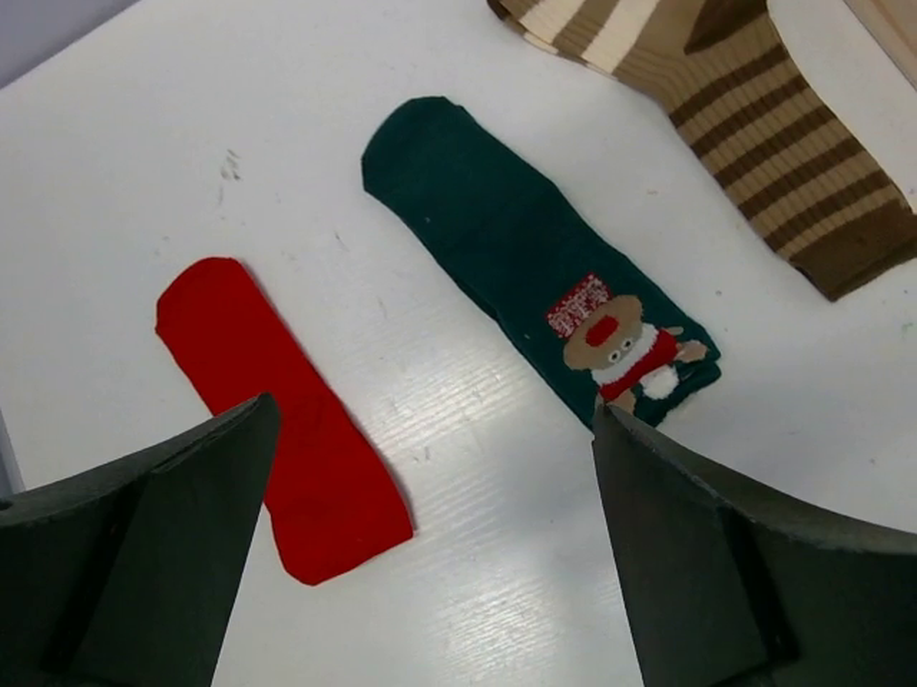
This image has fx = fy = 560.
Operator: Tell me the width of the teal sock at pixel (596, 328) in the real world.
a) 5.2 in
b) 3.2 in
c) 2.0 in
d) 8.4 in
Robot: b)
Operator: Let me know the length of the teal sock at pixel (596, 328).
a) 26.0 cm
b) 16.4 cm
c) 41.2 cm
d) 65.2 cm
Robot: a)
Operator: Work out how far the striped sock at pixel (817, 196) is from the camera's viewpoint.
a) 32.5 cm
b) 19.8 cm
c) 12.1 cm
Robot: a)
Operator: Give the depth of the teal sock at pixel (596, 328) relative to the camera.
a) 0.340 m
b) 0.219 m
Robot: a)
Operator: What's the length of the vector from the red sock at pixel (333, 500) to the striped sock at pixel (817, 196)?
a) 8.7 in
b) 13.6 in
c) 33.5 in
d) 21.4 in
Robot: b)
